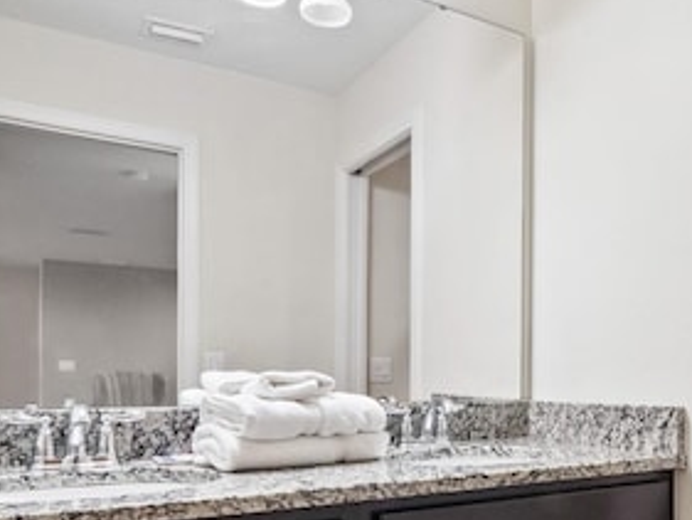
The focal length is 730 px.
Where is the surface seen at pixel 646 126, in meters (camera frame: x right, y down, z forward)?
(0.70, -0.31, 1.65)

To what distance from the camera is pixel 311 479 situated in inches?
47.8

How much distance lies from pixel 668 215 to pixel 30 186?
1326mm

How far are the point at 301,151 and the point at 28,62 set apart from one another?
1.87ft

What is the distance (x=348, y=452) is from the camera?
1478 mm

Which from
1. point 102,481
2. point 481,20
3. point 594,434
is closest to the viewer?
point 102,481

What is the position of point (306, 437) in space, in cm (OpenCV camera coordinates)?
(-7, 35, 142)

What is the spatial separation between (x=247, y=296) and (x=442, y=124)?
71cm

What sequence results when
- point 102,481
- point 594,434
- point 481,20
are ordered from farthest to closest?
1. point 481,20
2. point 594,434
3. point 102,481

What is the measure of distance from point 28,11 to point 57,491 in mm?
983

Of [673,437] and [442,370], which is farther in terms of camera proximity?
[442,370]

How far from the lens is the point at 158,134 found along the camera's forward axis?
1.78m

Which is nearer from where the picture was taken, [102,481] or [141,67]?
[102,481]

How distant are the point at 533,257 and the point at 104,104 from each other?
1.08 m

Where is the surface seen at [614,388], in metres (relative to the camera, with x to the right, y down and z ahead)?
(0.65, 0.31, 1.65)

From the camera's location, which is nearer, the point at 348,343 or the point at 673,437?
the point at 673,437

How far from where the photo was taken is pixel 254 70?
1892 mm

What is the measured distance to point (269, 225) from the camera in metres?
1.87

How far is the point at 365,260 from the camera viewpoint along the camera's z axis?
1.95 m

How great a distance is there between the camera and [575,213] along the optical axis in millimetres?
1862

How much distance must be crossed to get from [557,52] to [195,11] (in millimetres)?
908

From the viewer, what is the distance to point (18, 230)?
163 cm

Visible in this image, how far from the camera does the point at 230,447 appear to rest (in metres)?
1.37
